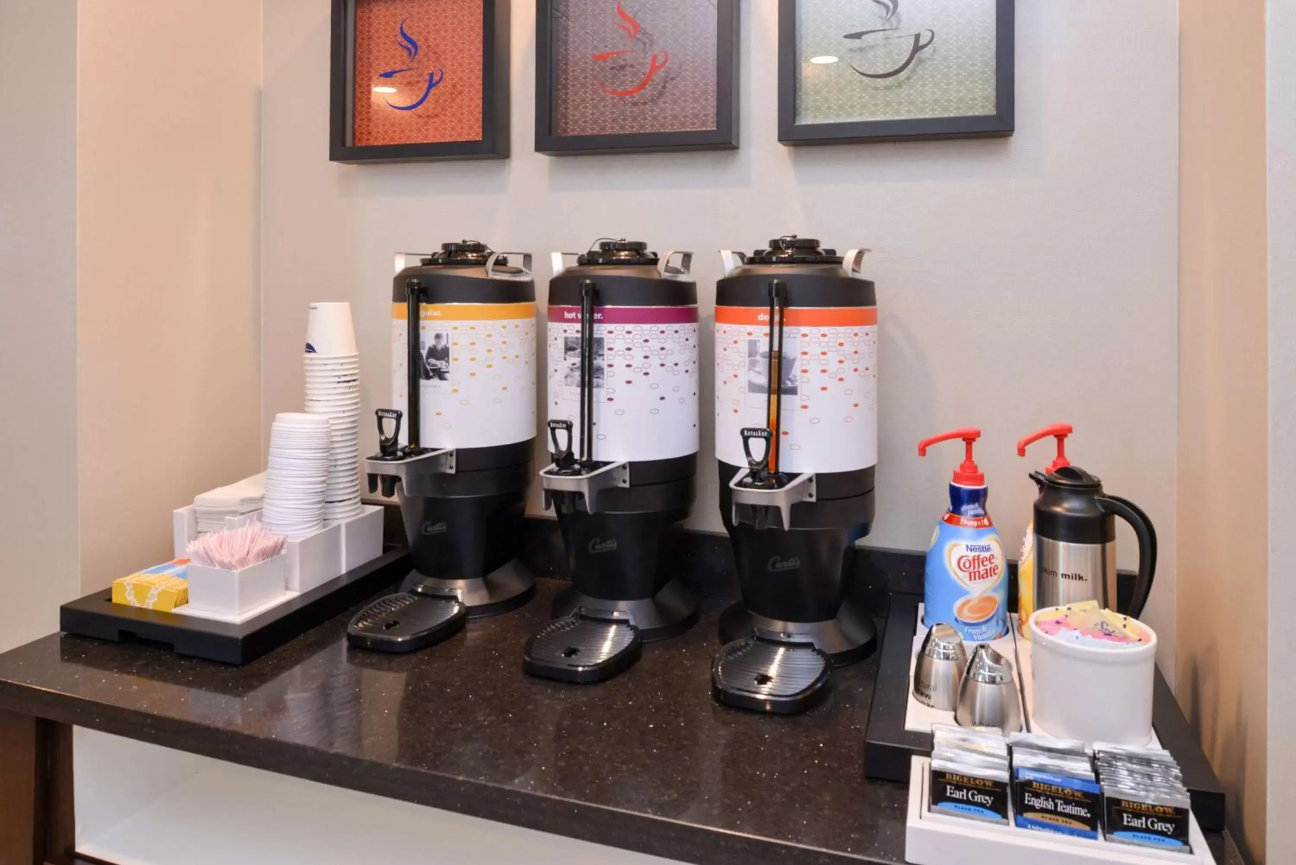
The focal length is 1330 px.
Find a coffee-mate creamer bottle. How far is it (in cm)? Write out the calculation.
Position in the image: (967, 555)
Opposite edges: (959, 430), (970, 641)
Size in the image = √((970 − 959)² + (641 − 430)²) = 211 px
True size ≈ 27.6 cm
Distance = focal length × true size ÷ size in the image = 1330 × 27.6 ÷ 211 = 174.0 cm
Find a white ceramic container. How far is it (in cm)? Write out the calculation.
Position in the image: (1091, 688)
Opposite edges: (1030, 660), (1151, 713)
Size in the image = √((1151 − 1030)² + (713 − 660)²) = 132 px
True size ≈ 14.3 cm
Distance = focal length × true size ÷ size in the image = 1330 × 14.3 ÷ 132 = 144.1 cm
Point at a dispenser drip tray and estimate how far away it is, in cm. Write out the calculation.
Position in the image: (583, 647)
Opposite edges: (522, 659), (642, 637)
Size in the image = √((642 − 522)² + (659 − 637)²) = 122 px
True size ≈ 16.2 cm
Distance = focal length × true size ÷ size in the image = 1330 × 16.2 ÷ 122 = 176.6 cm
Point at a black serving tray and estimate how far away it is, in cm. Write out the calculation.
Position in the image: (919, 745)
Opposite edges: (875, 690), (1215, 773)
Size in the image = √((1215 − 875)² + (773 − 690)²) = 350 px
True size ≈ 39.1 cm
Distance = focal length × true size ÷ size in the image = 1330 × 39.1 ÷ 350 = 148.6 cm
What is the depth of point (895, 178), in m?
1.95
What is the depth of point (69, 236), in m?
1.97
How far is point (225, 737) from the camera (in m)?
1.58
